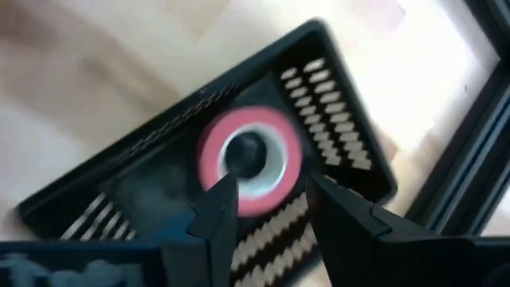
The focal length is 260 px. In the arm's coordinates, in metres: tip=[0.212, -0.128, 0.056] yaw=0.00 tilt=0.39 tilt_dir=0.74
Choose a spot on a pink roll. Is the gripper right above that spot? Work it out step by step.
Pink roll: pixel (251, 159)
Spot straight below the gripper: (243, 162)
Gap right in the picture ≈ 0.005 m
Gap up in the picture ≈ 0.002 m
Picture right, in the arm's axes = (cos(yaw), sin(yaw)) = (cos(0.00), sin(0.00)) = (1.000, 0.000)
Picture up, in the arm's axes = (-sin(yaw), cos(yaw)) = (0.000, 1.000)
Move = gap right · picture right + gap up · picture up = 0.005 · (1.000, 0.000) + 0.002 · (0.000, 1.000) = (0.005, 0.002) m
Goal = tip + move = (0.212, -0.128) + (0.005, 0.002) = (0.217, -0.126) m
Length of the move = √(0.005² + 0.002²) = 0.005 m
Lined up (within 0.02 m)? 0.005 < 0.02, so yes
